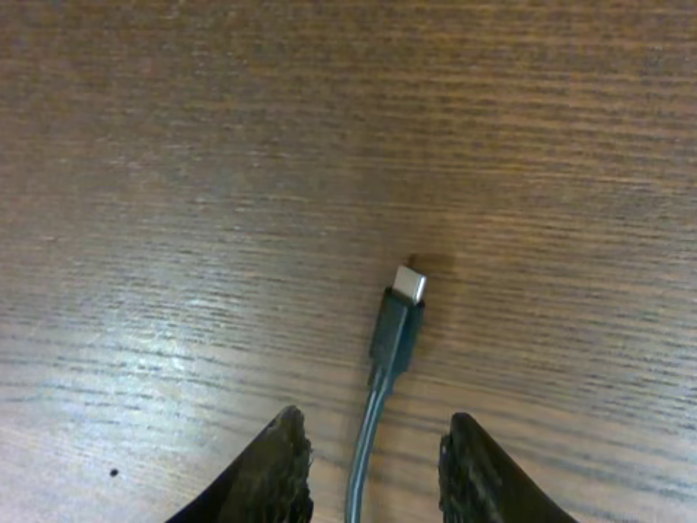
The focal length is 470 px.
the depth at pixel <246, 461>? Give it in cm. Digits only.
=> 7.1
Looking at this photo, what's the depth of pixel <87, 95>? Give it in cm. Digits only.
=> 13.7
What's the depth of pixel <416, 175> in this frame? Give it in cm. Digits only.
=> 11.1
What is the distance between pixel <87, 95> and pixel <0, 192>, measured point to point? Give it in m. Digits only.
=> 0.050
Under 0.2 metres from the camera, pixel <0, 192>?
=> yep
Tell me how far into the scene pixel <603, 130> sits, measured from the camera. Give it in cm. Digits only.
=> 9.6
